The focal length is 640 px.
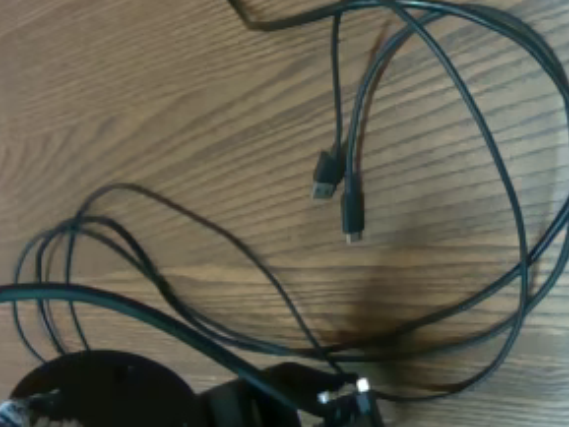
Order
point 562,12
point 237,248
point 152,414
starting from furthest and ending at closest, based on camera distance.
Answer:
point 237,248, point 562,12, point 152,414

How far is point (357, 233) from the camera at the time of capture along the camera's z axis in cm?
38.0

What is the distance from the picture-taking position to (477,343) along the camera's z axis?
34.4cm

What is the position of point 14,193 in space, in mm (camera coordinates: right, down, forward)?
(-232, -17, 605)

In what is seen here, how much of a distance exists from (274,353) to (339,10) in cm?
22.7

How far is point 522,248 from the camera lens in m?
0.318

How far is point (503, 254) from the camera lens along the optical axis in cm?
32.8

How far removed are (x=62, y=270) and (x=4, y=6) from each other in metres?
0.223

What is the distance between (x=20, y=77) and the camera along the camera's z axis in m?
0.570

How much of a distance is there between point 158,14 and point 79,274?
23.1 cm

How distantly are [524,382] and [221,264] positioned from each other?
0.222 meters

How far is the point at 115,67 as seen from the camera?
0.495m

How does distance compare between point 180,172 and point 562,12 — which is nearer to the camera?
point 562,12

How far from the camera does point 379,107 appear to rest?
1.186 feet

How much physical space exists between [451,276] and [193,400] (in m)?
0.182

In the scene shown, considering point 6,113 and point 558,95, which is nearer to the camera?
point 558,95

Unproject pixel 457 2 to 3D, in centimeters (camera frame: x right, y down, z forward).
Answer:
(9.0, -11.0, 32.2)

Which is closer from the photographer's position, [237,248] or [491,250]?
[491,250]

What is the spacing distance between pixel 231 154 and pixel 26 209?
0.249 m

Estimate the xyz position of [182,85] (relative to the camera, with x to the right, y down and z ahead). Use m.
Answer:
(-0.068, -0.088, 0.456)

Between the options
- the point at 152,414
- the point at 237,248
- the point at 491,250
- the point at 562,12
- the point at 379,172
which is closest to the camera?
the point at 152,414

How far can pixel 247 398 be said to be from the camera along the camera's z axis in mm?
288

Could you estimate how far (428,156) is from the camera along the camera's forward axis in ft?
1.136
